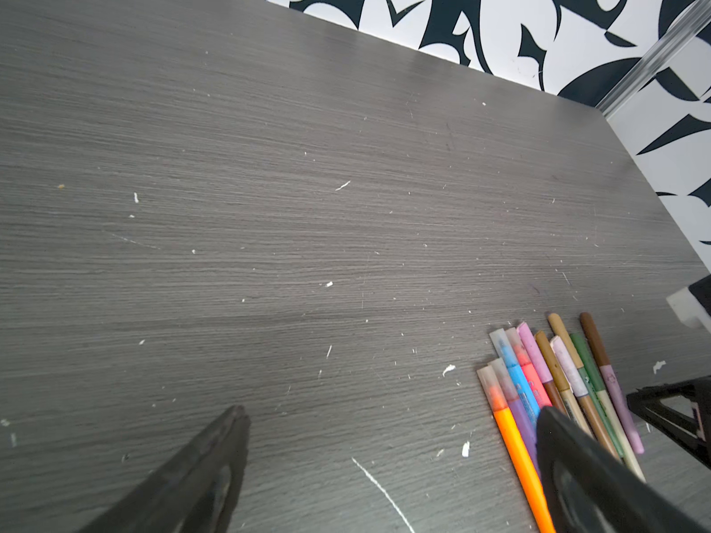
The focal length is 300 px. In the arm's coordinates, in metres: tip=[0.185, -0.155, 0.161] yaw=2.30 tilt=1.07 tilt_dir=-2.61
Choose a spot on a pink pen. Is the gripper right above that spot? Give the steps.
Pink pen: pixel (518, 345)
Going straight down, the gripper lands at: (312, 446)
Error right in the picture ≈ 0.196 m
Error up in the picture ≈ 0.083 m
Picture right, in the arm's axes = (cos(yaw), sin(yaw)) = (cos(2.30), sin(2.30)) = (-0.666, 0.746)
Picture up, in the arm's axes = (-sin(yaw), cos(yaw)) = (-0.746, -0.666)
Move = error right × picture right + error up × picture up = 0.196 × (-0.666, 0.746) + 0.083 × (-0.746, -0.666) = (-0.192, 0.091) m
New position = tip + move = (0.185, -0.155) + (-0.192, 0.091) = (-0.007, -0.064) m
Distance to move = √((-0.192)² + 0.091²) = 0.212 m
Lined up (within 0.02 m)? 0.212 ≥ 0.02, so no
